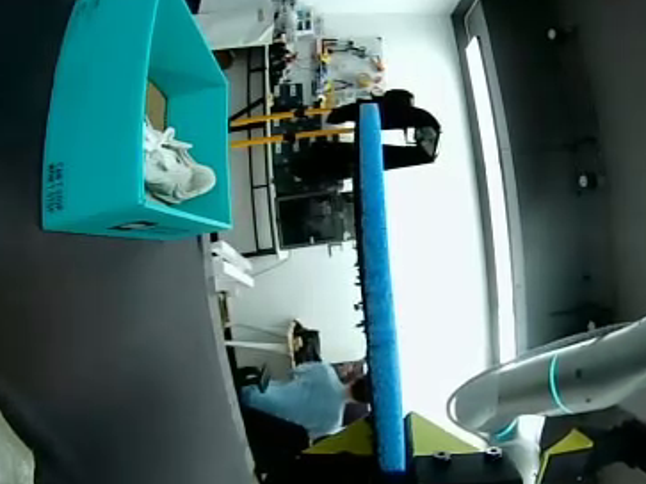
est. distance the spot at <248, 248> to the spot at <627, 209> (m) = 3.10
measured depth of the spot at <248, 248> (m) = 3.16
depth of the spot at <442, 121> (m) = 3.27
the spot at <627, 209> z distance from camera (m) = 2.16
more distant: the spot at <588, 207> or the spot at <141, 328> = spot at <588, 207>
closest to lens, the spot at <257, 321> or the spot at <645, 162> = spot at <645, 162>
